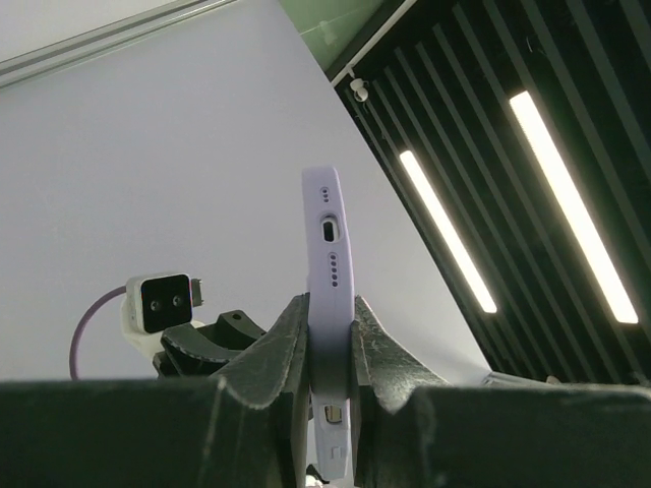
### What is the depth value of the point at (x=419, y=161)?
~107.8 inches

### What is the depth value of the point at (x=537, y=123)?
~73.9 inches

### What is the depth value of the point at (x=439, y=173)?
~103.7 inches

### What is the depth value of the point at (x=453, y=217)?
~109.7 inches

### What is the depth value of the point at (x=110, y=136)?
~31.2 inches

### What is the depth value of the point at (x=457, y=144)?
~95.5 inches

